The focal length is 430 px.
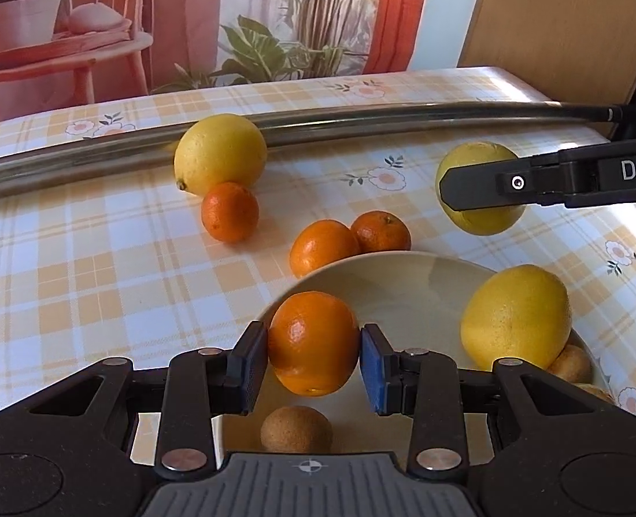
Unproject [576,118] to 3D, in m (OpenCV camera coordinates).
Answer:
(0.349, -0.181, 0.484)

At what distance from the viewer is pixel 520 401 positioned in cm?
7.7

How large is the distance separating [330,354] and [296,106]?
0.314 meters

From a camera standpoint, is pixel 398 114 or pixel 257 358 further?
pixel 398 114

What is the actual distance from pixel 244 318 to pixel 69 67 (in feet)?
1.943

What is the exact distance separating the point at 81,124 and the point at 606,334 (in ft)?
1.480

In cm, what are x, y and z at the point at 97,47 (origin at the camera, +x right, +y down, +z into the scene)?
(-35.0, -32.8, 56.0)

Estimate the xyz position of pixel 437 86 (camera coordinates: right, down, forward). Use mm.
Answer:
(150, -213, 496)

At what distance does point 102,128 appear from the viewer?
0.331 metres

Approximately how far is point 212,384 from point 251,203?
162mm

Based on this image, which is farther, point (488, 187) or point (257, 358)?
point (488, 187)

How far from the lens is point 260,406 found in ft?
0.565

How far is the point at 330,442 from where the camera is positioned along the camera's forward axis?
166 millimetres

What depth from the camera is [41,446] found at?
57mm

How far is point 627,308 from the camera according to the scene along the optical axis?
0.268 metres

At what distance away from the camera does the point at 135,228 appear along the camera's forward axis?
25.5 centimetres

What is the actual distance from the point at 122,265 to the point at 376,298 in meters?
0.145

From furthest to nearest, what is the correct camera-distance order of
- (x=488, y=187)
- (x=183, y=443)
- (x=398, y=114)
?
(x=398, y=114) > (x=488, y=187) > (x=183, y=443)

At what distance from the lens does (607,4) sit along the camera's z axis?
484 millimetres

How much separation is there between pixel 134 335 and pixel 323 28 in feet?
2.169

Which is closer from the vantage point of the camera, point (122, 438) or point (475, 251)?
point (122, 438)

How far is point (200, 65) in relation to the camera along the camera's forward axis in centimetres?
67.0

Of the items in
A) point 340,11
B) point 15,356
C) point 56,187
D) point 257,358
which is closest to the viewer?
point 257,358
